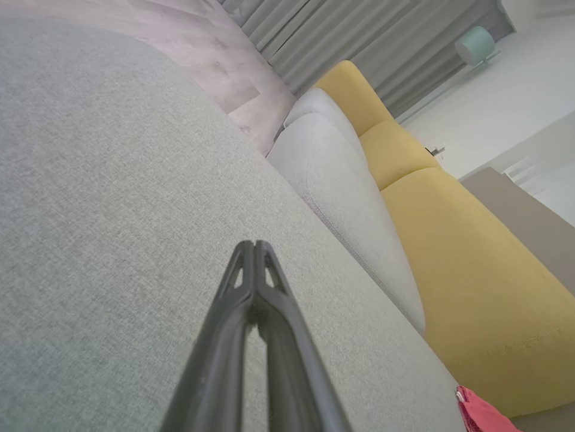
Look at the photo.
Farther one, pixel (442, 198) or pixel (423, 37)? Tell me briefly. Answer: The farther one is pixel (423, 37).
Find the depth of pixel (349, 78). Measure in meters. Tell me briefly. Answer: About 2.6 m.
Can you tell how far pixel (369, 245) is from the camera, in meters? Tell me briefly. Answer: The depth is 0.7 m.
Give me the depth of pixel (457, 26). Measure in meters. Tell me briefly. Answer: Estimated at 3.1 m.
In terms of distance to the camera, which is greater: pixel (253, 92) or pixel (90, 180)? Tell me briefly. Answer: I think pixel (253, 92).
